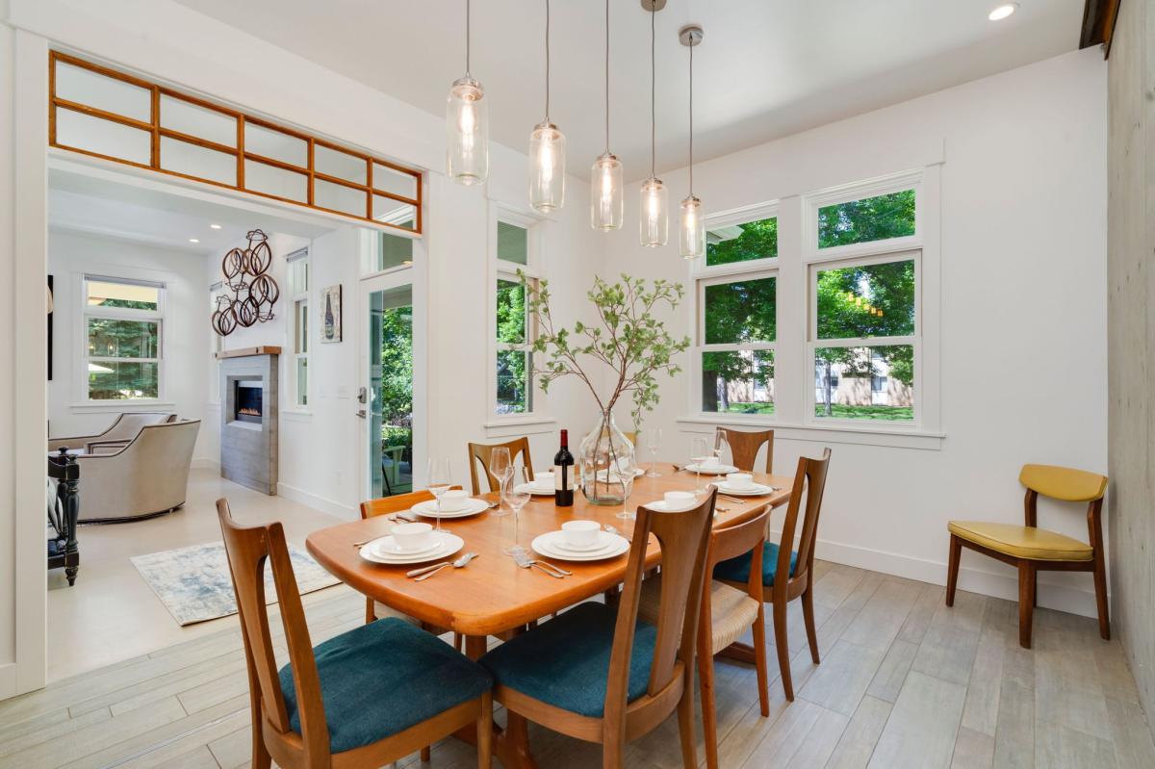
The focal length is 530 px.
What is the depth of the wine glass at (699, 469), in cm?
254.9
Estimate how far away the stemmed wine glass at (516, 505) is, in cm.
166.7
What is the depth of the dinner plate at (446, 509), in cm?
196.4
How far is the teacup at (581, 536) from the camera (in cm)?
152.0
